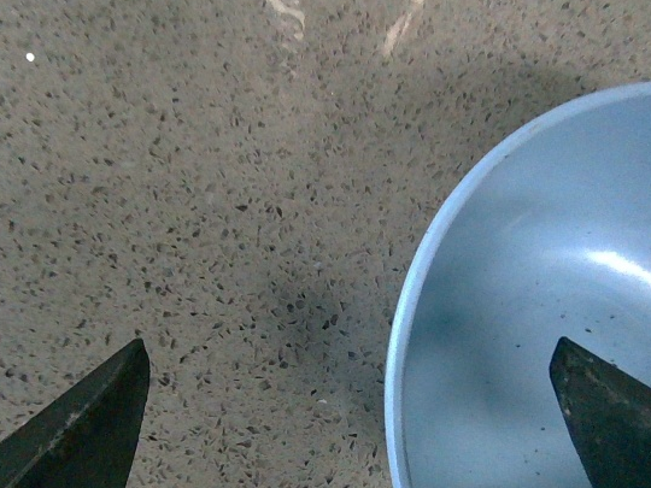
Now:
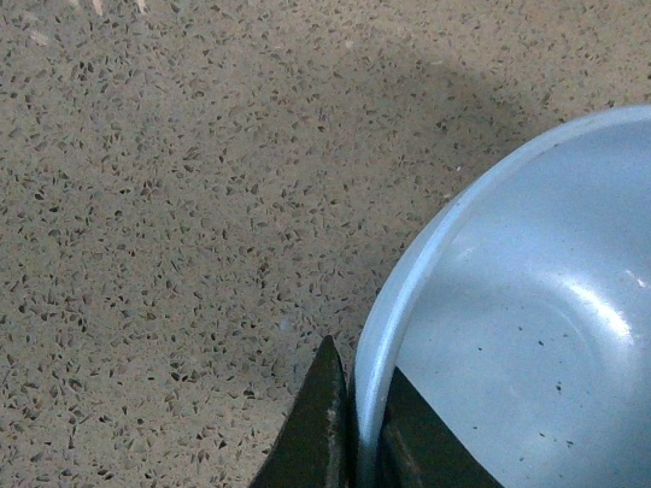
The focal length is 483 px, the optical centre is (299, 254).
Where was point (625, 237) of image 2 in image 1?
out of view
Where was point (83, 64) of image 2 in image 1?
[469, 96]
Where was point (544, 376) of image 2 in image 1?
out of view
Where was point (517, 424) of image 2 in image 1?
out of view
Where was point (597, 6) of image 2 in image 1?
out of view
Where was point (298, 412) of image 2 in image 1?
on the gripper
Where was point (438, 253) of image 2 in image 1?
moved
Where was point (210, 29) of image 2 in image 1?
[579, 57]
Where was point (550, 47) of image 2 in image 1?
out of view
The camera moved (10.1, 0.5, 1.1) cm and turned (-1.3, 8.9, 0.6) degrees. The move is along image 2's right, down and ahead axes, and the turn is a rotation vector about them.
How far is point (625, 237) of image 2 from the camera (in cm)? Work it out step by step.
Match in image 1: out of view, so can't triangulate
Depth by eye ~ 12.6 cm
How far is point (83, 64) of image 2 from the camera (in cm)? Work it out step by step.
Match in image 1: (469, 96)
Lens distortion: small
Without the rotation = (469, 96) rotated by (1.3, -8.9, -0.6) degrees = (388, 89)
Shift in x = 388 - 83 = 305 px
Pixels from centre = 388 - 299 = 89 px
Depth = (focal length * move right - pixels from centre * move ahead) / shift = (483 * 10.1 - 89 * 1.1) / 305 = (4878.3 - 97.9) / 305 = 4780.4 / 305 = 15.7 cm
